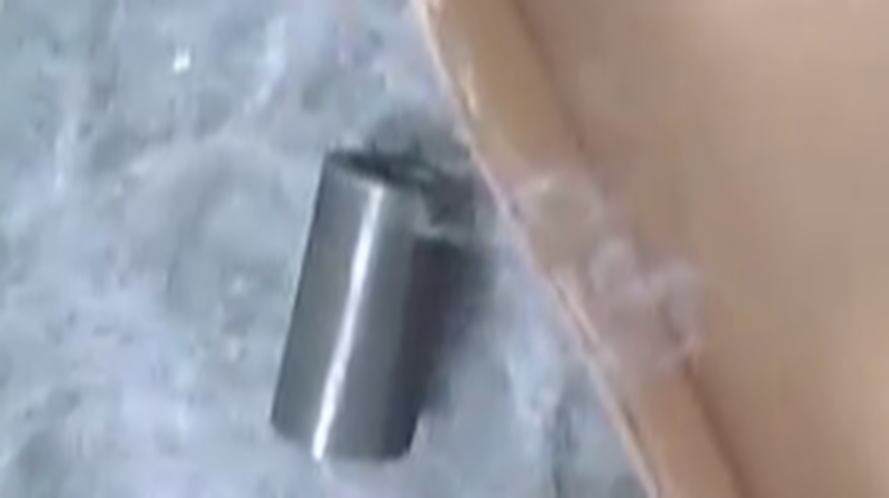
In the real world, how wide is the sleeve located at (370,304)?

1.9 centimeters

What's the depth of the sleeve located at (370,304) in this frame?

16.5 centimeters

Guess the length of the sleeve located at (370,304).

3.7 centimeters

